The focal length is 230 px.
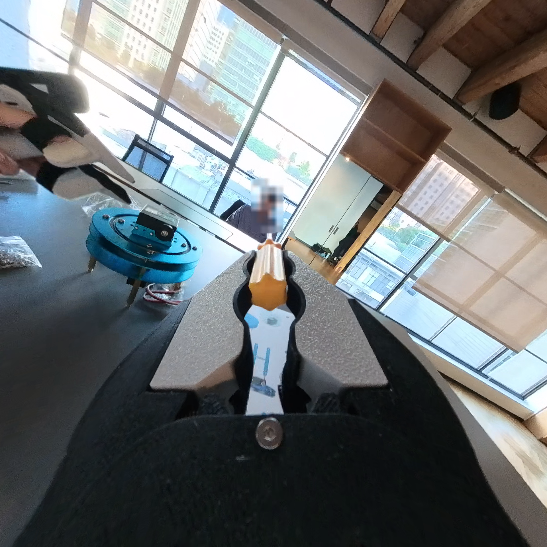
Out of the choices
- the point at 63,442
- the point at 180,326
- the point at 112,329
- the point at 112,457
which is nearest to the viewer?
the point at 112,457

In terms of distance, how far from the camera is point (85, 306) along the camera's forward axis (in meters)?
0.236

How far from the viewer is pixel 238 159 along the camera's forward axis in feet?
11.174

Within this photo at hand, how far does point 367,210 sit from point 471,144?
1.431 m

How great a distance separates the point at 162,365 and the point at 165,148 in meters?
4.174

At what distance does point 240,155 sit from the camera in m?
3.384

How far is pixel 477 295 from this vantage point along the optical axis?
3703 millimetres

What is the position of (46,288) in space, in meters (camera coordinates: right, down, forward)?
(-0.228, 0.015, 0.231)

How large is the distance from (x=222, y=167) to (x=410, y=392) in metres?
3.848

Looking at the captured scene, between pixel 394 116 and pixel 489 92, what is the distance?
86.5cm

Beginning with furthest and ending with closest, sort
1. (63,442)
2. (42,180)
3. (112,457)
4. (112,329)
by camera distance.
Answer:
1. (42,180)
2. (112,329)
3. (63,442)
4. (112,457)

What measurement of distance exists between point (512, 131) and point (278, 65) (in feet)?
9.727

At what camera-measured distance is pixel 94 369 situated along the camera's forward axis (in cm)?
19.3

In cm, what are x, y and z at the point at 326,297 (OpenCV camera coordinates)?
(2.2, 1.0, 9.5)

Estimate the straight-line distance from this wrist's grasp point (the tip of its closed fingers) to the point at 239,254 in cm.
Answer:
44.1

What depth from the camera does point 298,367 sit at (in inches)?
2.80

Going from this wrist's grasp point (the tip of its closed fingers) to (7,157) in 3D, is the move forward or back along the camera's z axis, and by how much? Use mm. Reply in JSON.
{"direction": "forward", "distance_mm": 98}

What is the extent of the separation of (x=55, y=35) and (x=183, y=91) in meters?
1.756

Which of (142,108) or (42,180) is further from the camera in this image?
(142,108)

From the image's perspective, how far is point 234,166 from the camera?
3416 millimetres

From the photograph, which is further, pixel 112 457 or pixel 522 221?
pixel 522 221

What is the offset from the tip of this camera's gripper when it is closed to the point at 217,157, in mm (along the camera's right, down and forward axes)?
(-830, -1712, 3257)

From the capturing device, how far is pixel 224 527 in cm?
3.8

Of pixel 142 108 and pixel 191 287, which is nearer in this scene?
pixel 191 287

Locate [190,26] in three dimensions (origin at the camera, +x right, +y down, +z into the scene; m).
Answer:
(-1.038, -3.091, 2.867)

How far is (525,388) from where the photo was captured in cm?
444.8

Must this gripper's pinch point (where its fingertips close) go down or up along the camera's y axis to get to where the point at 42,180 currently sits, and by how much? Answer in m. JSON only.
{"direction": "up", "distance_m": 0.099}
